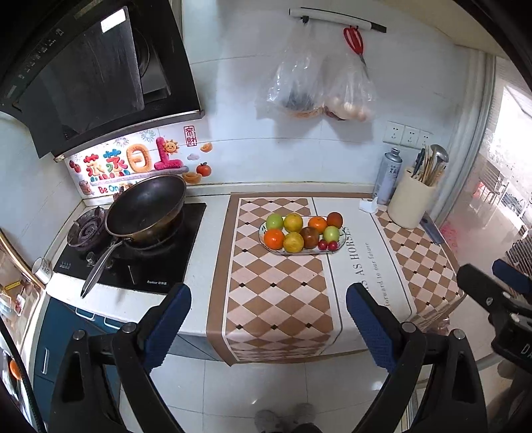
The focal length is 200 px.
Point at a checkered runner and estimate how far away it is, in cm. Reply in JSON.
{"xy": [278, 316], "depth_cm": 46.0}
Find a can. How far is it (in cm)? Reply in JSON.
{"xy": [390, 166], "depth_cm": 64.8}
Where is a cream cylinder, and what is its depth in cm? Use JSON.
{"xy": [411, 200], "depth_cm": 59.3}
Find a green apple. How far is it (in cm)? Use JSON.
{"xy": [331, 233], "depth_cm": 58.2}
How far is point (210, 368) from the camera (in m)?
0.942
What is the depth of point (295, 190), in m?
0.813
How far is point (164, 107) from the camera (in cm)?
48.2
